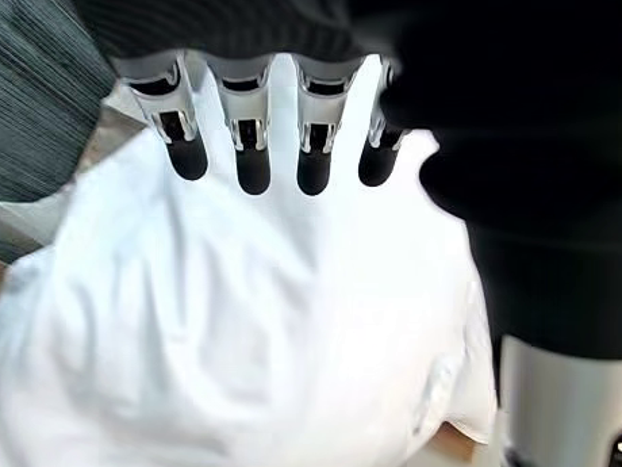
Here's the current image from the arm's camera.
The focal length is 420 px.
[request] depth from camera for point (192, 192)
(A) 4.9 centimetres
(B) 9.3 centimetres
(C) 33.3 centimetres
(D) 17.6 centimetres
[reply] C
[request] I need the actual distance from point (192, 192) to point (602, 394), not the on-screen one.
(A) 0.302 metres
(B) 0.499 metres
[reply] A
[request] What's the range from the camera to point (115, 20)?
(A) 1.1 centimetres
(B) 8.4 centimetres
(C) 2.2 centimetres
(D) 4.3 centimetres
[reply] B
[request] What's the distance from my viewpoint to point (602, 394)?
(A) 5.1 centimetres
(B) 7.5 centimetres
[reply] B
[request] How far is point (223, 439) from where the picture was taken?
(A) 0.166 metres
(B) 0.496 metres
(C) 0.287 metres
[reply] C
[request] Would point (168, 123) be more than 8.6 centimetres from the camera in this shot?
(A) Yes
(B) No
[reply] A
